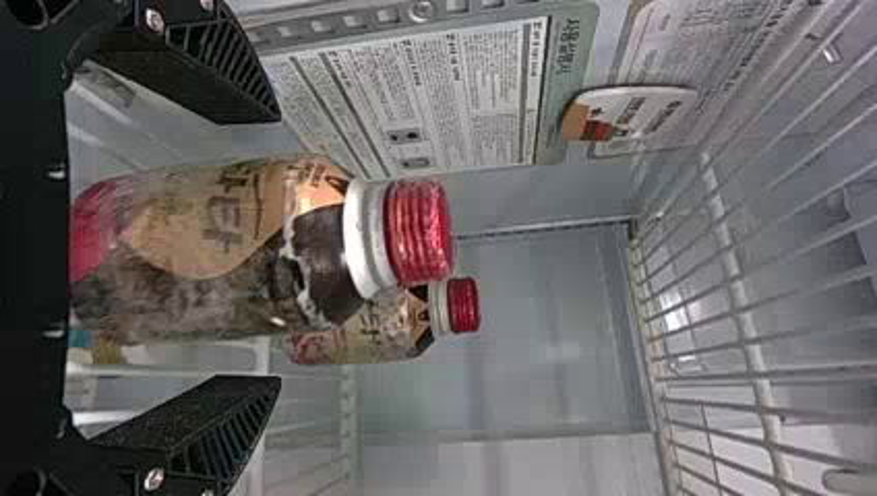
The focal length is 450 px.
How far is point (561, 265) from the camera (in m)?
0.451
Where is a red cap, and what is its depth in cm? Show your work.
Position in the image: (414, 201)
Endpoints: (418, 180), (418, 282)
Size in the image = 282 − 180 = 102 px
Actual size ≈ 3.4 cm
Depth = focal length × actual size / size in the image = 450 × 3.4 / 102 = 15.0 cm
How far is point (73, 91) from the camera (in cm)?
16.7
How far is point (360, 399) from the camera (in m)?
0.440
